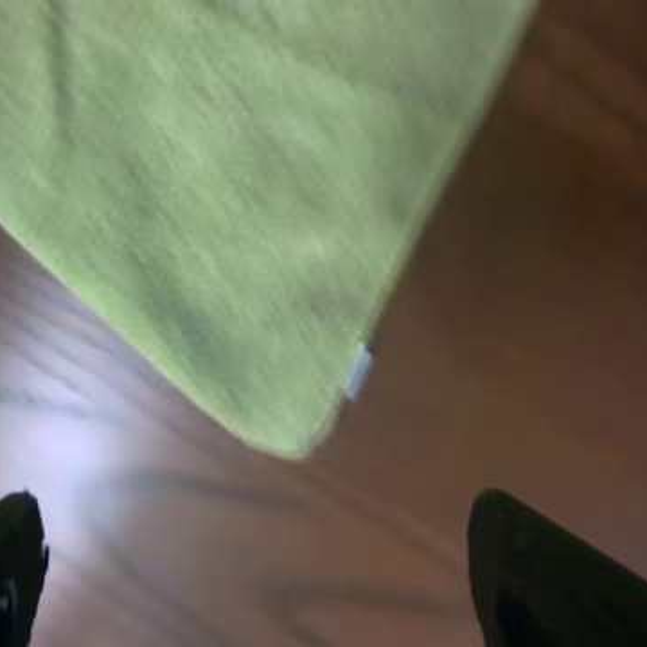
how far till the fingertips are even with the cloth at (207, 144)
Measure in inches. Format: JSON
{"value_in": 6.1}
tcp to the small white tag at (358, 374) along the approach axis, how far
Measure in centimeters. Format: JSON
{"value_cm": 13.2}
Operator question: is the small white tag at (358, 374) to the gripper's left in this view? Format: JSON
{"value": false}
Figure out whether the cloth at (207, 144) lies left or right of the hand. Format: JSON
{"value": "left"}
